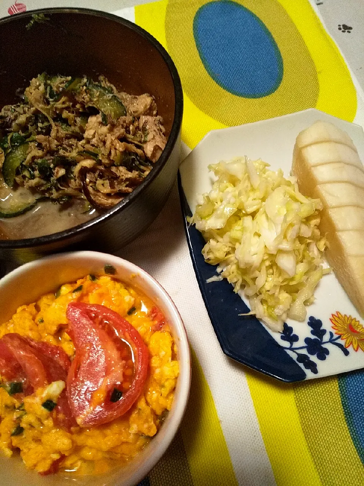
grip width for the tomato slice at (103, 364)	4 centimeters
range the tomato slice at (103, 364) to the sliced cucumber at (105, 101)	16 centimeters
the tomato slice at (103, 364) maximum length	6 centimeters
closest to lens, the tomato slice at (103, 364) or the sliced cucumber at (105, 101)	the tomato slice
